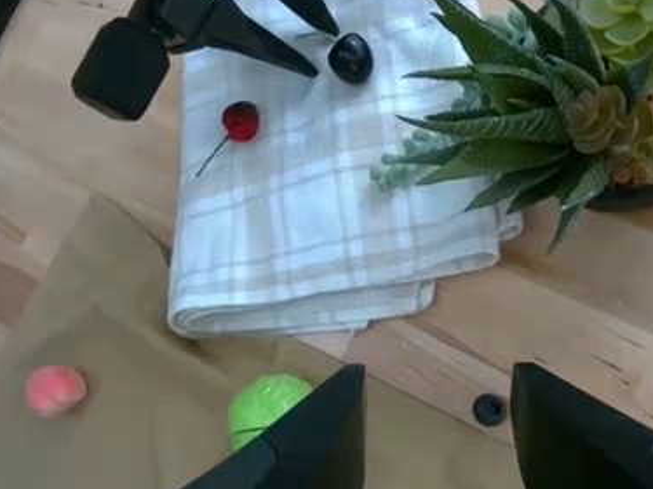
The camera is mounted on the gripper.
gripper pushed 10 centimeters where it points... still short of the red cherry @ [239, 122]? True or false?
True.

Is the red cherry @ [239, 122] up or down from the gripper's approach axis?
Move up.

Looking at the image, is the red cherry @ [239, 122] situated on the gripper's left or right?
My answer: left.

